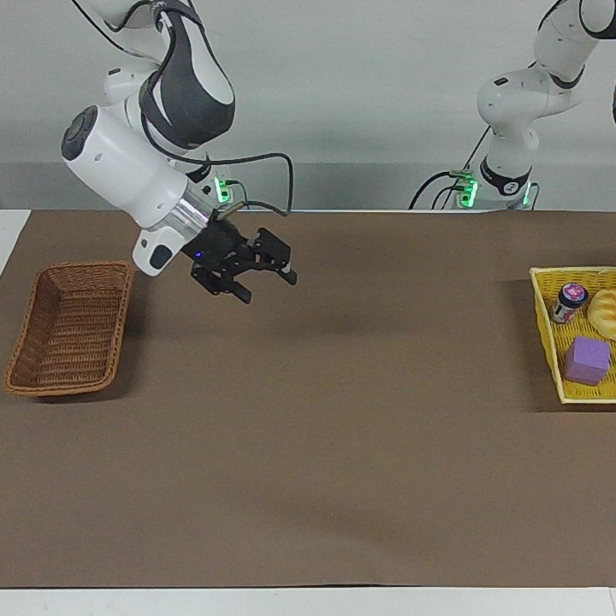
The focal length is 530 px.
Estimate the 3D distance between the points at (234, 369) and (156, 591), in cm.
38.1
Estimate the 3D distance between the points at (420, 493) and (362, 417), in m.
0.163
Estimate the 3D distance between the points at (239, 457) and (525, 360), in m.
0.565
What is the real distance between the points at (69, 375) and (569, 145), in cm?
173.2
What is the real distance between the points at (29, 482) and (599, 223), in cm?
127.4
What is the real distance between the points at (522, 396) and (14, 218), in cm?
117.8
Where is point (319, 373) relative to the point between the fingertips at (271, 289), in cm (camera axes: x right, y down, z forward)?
6.9, 15.2, 17.8
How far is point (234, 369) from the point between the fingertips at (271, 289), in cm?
24.9
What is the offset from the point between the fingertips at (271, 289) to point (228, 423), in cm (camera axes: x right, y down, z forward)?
-9.0, 23.4, 11.6
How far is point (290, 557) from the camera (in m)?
0.797
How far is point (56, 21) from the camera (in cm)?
148.8
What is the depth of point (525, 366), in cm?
100.3
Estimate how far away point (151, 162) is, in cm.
61.5
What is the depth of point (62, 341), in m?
1.013
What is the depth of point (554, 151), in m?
1.891
